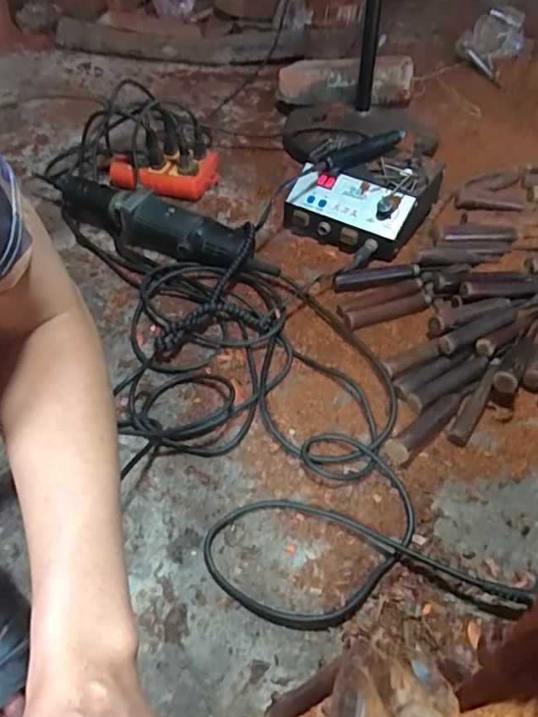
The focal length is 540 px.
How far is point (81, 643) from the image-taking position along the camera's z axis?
0.271 meters

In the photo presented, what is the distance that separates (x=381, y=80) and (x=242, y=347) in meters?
0.590

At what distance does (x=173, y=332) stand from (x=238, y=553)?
10.92 inches

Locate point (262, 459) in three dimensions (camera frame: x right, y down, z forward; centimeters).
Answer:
(-0.7, 10.9, 58.0)

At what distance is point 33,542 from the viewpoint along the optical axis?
298mm

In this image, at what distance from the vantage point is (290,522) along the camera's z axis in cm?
53.5

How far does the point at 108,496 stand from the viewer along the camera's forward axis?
318mm

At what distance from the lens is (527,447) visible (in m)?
0.594

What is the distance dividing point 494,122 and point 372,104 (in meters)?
0.253

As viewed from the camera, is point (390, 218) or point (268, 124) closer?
point (390, 218)

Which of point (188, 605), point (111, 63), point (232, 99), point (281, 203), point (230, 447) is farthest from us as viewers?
point (111, 63)

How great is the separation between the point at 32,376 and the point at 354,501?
349mm

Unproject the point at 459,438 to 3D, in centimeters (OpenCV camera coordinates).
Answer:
(20.5, 8.6, 58.7)

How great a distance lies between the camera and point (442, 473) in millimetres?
567

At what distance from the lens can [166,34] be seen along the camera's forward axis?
4.336 ft

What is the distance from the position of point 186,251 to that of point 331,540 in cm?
45.1

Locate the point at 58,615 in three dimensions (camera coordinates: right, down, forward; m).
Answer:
(-0.111, 0.136, 0.276)

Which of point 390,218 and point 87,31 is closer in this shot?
point 390,218

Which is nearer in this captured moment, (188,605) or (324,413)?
(188,605)

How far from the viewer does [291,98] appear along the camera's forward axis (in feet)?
3.480

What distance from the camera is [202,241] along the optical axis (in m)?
0.756

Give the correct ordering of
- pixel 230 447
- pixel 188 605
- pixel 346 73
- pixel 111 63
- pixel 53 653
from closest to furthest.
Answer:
pixel 53 653 < pixel 188 605 < pixel 230 447 < pixel 346 73 < pixel 111 63

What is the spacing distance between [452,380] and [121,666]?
1.564 feet
